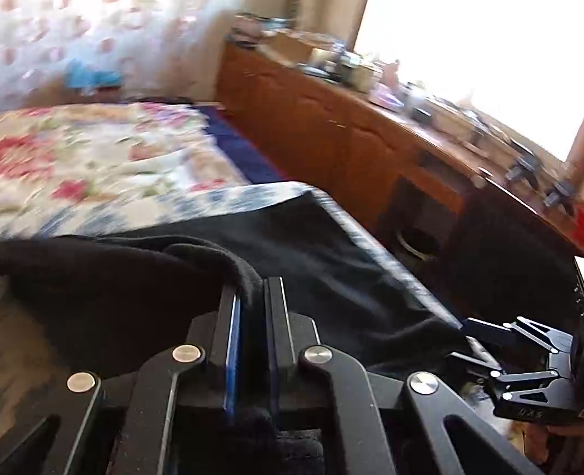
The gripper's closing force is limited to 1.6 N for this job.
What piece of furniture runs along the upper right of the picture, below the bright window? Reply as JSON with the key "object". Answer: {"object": "wooden counter"}
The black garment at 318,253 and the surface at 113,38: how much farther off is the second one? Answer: 1.08 metres
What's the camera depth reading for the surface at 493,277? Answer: 0.74 metres
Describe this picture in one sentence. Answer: A black gripper holds up part of a piece of black fabric over a bed with a floral cover, beside a long wooden counter cluttered with small items under a bright window.
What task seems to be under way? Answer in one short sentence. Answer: Black fabric, possibly a garment, is being handled or folded on a bed.
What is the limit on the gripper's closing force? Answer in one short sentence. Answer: The closing force is limited to 1.6 N.
